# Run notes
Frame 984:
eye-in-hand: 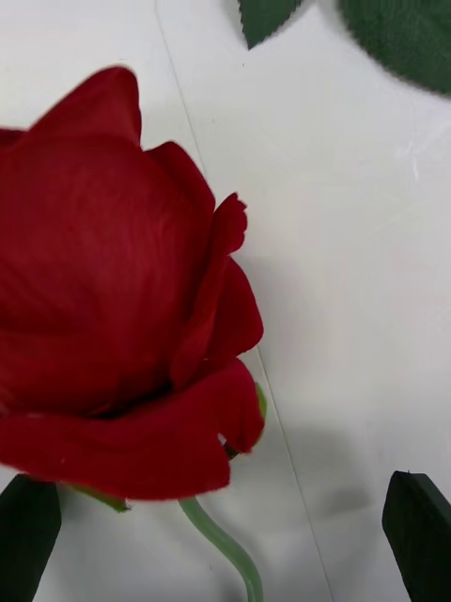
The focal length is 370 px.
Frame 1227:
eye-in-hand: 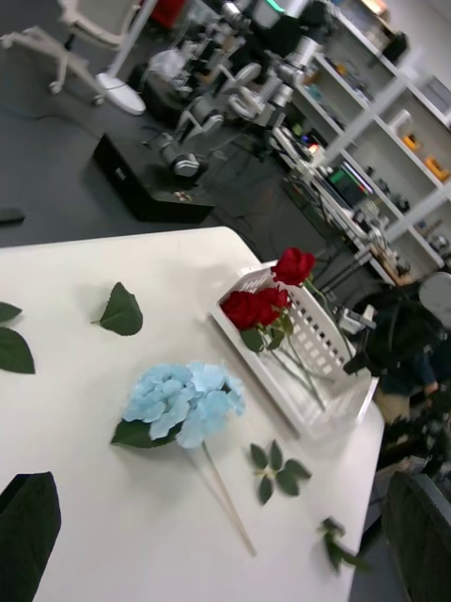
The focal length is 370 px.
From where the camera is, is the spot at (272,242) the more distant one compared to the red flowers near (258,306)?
Yes
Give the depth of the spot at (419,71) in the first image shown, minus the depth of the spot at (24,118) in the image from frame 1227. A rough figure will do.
-1.98 m
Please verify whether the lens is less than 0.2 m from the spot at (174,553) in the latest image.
No
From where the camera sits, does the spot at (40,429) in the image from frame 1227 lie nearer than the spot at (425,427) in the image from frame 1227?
Yes
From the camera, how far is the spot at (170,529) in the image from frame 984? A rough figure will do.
Approx. 0.11 m
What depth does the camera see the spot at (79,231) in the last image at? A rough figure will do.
Approx. 1.84 m
